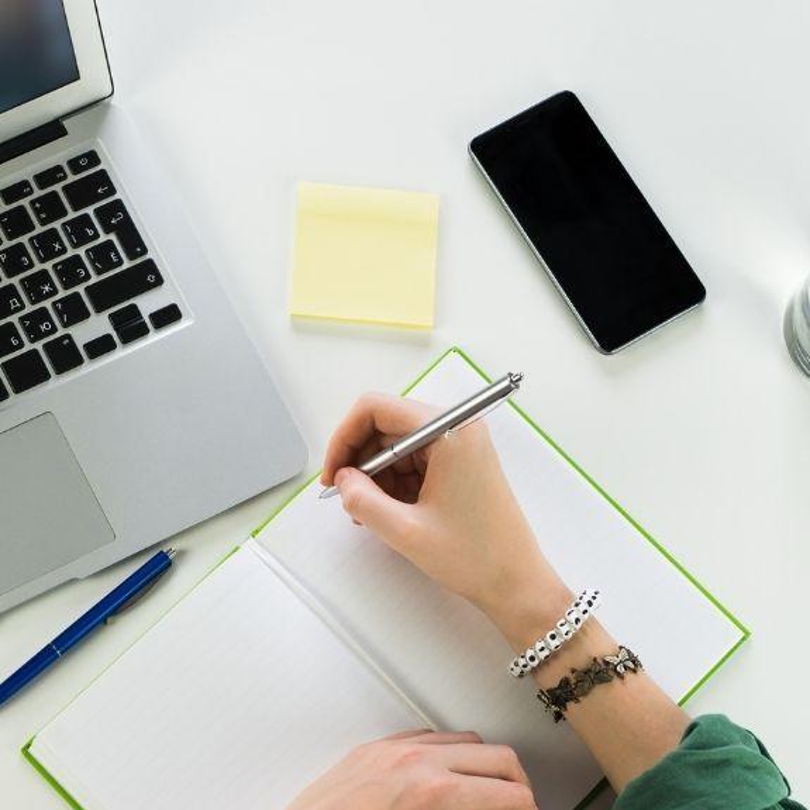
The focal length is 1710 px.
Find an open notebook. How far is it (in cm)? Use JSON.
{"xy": [354, 683], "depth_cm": 86.4}
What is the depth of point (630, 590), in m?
0.882
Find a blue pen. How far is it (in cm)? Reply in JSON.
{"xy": [79, 631], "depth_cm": 86.9}
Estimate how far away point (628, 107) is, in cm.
95.8
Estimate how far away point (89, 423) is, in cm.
88.0
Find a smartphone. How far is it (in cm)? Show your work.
Position in the image: (586, 221)
Edge pixels: (514, 117), (658, 324)
Size in pixels = sqrt((658 - 514)^2 + (324 - 117)^2) = 252 px
Actual size ≈ 13.8 cm
Distance from the camera = focal length * actual size / size in pixels = 1710 * 13.8 / 252 = 93.6 cm
